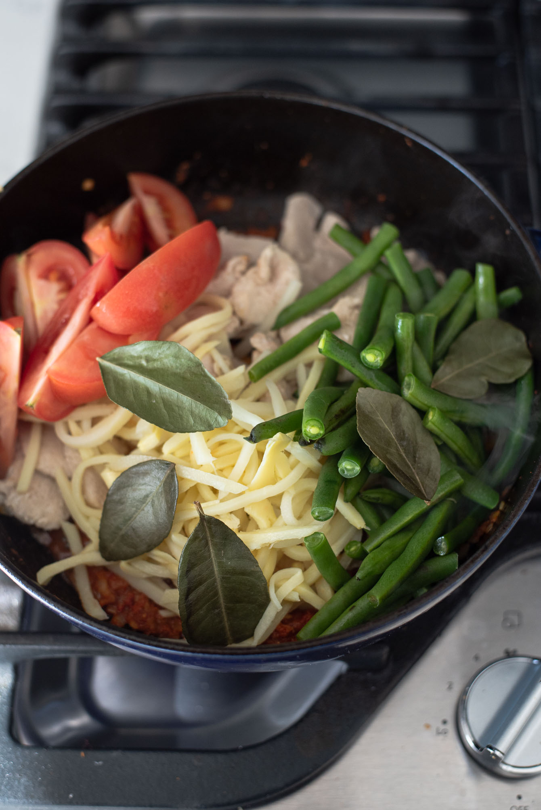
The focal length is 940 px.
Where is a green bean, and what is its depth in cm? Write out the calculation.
Location: (397, 596)
Edge pixels: (297, 637), (458, 559)
Span in pixels = √((458 − 297)² + (637 − 559)²) = 179 px
Real span ≈ 5.9 cm
Depth = focal length × real span ÷ span in pixels = 940 × 5.9 ÷ 179 = 31.0 cm
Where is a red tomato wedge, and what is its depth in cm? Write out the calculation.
Location: (61, 340)
Edge pixels: (28, 411), (107, 254)
Span in pixels = √((107 − 28)² + (411 − 254)²) = 176 px
Real span ≈ 6.5 cm
Depth = focal length × real span ÷ span in pixels = 940 × 6.5 ÷ 176 = 34.7 cm
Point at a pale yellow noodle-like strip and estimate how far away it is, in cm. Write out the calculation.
Location: (82, 574)
Edge pixels: (66, 522), (95, 618)
Span in pixels = √((95 − 66)² + (618 − 522)²) = 100 px
Real span ≈ 3.6 cm
Depth = focal length × real span ÷ span in pixels = 940 × 3.6 ÷ 100 = 33.8 cm
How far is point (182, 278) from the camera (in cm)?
35.3
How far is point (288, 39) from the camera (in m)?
0.455
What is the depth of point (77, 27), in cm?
44.8
